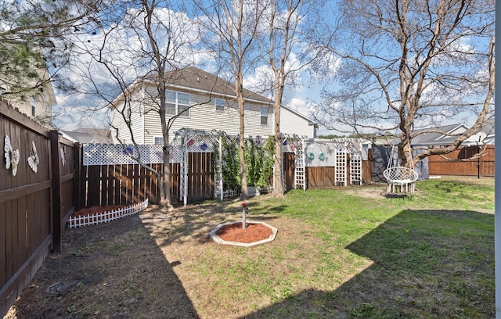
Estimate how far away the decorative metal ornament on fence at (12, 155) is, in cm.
217.6
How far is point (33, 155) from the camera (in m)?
2.83
